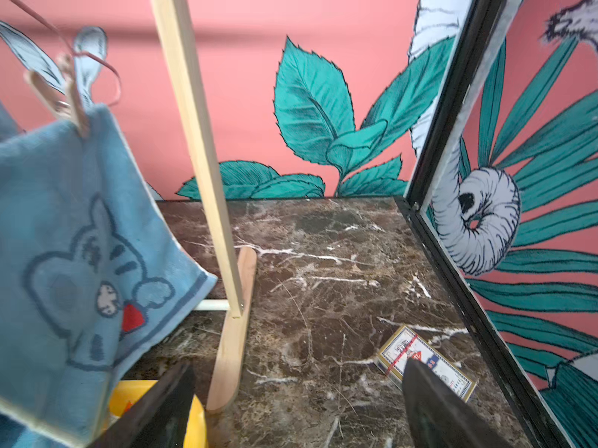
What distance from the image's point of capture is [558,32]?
32.1cm

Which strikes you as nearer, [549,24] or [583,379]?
[583,379]

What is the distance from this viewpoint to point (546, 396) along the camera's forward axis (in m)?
0.313

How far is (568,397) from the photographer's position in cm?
29.0

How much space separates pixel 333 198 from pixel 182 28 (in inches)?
16.72

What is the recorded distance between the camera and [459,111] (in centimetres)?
47.0

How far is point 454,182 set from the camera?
50.1cm

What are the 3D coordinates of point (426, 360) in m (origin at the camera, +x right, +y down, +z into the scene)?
(0.143, 0.144, 0.281)

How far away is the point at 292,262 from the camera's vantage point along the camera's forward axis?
40.8 centimetres

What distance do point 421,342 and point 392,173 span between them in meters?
0.365

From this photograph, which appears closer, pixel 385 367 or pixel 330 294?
pixel 385 367

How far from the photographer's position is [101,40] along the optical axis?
0.402 metres

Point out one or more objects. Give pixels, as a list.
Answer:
- small printed box [424, 360]

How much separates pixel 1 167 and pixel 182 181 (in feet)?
1.307

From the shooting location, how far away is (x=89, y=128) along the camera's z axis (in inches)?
9.46

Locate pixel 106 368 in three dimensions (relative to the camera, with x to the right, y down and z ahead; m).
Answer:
(-0.166, 0.116, 0.210)

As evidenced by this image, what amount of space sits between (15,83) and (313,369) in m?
0.645

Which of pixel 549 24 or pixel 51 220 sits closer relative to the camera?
pixel 51 220
